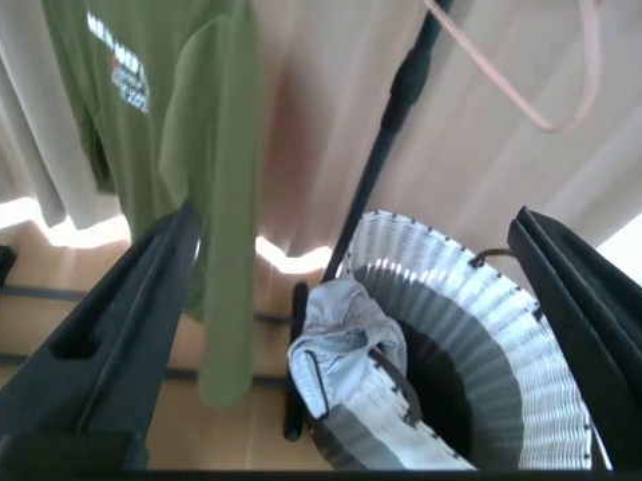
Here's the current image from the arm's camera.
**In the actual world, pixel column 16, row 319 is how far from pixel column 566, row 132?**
119.8 centimetres

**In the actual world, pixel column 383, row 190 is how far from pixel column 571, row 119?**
38.5 centimetres

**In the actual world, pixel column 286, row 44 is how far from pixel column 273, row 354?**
66.2 centimetres

